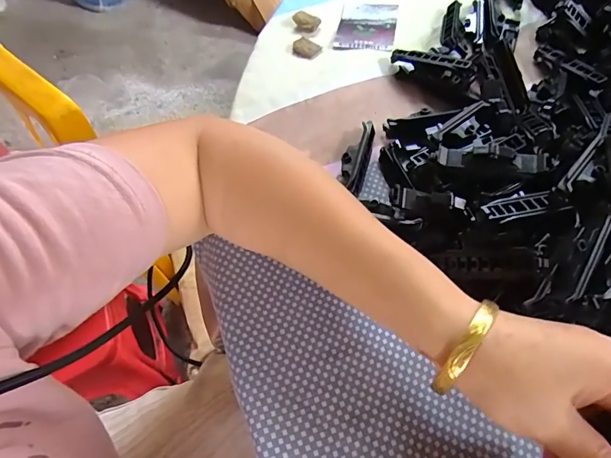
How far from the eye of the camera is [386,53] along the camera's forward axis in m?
0.420

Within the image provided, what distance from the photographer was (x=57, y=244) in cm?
20.9

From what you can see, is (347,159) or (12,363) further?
(347,159)

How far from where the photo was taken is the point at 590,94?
0.384 meters

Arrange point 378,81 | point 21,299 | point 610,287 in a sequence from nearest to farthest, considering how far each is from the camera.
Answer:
point 21,299 → point 610,287 → point 378,81

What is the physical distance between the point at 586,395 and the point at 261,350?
0.182 metres

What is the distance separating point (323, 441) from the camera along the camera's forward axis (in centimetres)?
24.8

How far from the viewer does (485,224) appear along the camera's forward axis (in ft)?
0.926

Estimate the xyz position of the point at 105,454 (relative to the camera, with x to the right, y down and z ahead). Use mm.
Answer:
(-137, 156, 305)

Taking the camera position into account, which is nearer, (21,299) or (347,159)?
(21,299)

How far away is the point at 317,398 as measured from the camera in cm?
26.1

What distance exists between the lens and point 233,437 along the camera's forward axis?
30.3 cm

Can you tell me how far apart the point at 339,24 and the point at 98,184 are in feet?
1.092

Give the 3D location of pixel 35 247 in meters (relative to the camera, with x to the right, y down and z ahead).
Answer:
(-0.122, 0.009, 0.203)

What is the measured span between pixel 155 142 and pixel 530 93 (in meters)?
0.338

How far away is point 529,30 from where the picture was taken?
0.445m

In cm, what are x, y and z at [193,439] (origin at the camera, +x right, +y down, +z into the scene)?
(-8.0, 15.3, 31.7)

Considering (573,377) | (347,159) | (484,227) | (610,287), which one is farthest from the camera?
(347,159)

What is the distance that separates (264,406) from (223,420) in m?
0.069

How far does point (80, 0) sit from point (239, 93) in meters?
2.215

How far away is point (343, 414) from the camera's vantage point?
0.255m

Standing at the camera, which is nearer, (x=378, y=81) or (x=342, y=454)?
(x=342, y=454)

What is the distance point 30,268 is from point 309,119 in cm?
24.0
